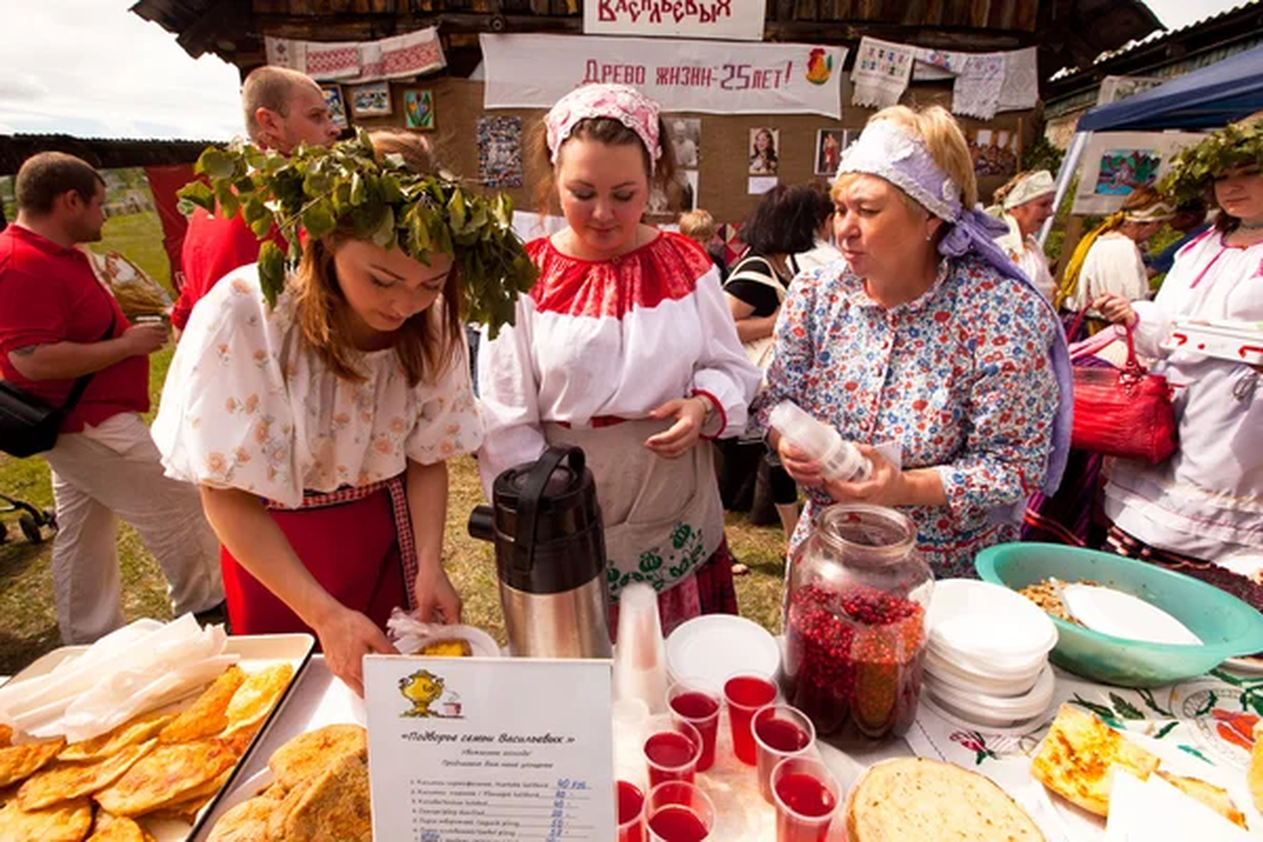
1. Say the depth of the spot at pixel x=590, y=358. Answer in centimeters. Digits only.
118.1
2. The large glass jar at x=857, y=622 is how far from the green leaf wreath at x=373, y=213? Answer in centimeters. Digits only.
71.0
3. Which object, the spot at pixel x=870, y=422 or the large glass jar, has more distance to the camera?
spot at pixel x=870, y=422
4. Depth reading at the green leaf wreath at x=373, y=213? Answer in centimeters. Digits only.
84.6
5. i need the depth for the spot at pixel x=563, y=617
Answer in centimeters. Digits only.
84.5
